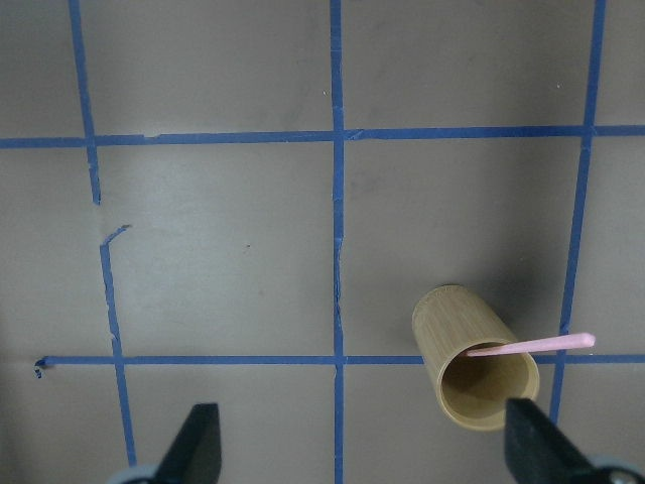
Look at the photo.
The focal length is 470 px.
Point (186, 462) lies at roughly 112 mm from the camera.
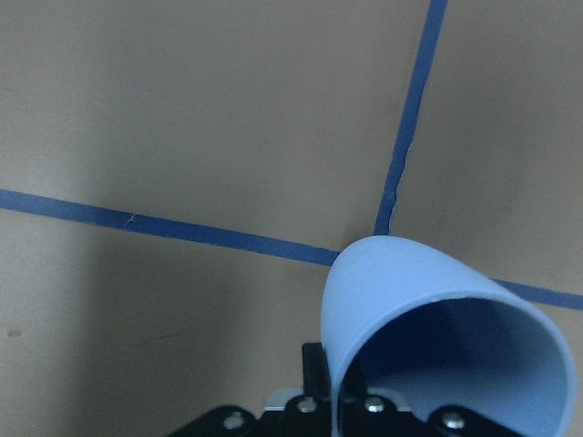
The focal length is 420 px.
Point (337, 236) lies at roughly 250 mm from the camera.
